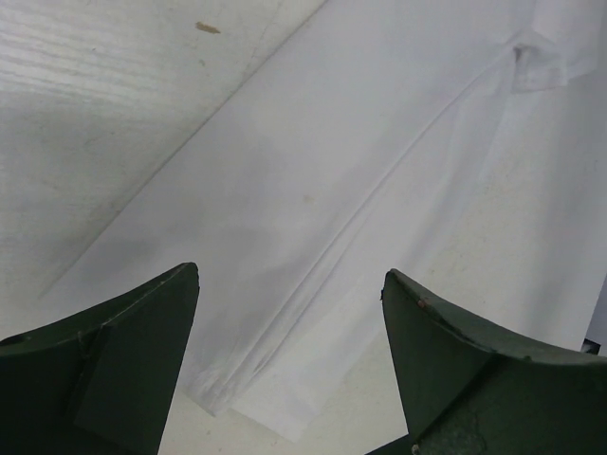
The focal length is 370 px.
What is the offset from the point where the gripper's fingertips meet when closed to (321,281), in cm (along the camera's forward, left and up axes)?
(12.6, -1.9, -1.9)

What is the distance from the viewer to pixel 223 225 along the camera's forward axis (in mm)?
222

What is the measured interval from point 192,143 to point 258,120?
4.1 centimetres

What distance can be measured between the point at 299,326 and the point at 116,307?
191 mm

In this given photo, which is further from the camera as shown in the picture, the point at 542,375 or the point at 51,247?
the point at 51,247

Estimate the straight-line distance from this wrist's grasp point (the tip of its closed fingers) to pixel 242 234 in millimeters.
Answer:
89

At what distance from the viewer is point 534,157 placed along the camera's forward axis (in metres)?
0.395

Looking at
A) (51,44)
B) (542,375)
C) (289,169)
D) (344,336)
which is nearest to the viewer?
(542,375)

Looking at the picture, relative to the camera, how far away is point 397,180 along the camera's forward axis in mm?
292

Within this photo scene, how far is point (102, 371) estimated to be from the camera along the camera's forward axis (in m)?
0.081

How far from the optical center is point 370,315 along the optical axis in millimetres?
316

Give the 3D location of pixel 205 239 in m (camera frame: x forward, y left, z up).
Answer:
(0.218, 0.056, -0.004)

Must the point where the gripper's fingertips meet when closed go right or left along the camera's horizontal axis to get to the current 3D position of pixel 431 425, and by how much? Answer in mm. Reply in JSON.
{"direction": "right", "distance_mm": 37}

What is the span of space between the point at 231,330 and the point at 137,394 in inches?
5.88

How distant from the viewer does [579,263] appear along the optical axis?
0.543 metres

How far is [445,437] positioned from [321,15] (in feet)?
0.733

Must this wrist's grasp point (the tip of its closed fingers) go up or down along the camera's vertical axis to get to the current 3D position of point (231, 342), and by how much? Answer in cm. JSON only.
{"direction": "down", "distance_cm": 5.7}

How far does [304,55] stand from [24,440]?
21.8 cm

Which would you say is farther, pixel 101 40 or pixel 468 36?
pixel 468 36

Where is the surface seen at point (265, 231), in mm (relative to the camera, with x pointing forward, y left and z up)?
(239, 23, 0)

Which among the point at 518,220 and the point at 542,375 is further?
the point at 518,220

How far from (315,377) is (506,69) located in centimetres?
31.6

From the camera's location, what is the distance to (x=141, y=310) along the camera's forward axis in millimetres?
99

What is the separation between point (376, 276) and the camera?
0.307 metres

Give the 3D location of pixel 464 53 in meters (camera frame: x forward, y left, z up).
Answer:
(0.295, -0.130, 0.142)

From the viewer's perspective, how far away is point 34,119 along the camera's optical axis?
161mm

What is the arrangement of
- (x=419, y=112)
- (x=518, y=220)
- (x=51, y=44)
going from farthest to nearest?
1. (x=518, y=220)
2. (x=419, y=112)
3. (x=51, y=44)
